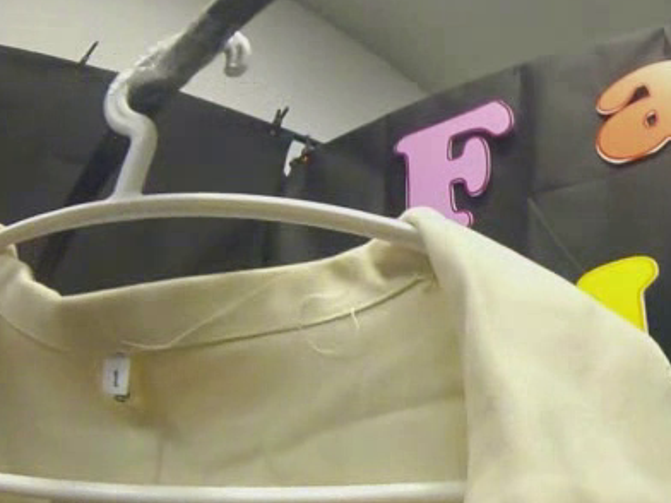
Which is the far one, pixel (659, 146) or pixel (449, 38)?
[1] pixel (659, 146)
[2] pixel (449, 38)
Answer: 2
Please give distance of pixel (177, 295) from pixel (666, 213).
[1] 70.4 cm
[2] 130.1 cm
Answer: 1
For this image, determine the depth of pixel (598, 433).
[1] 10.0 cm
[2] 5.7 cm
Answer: 1
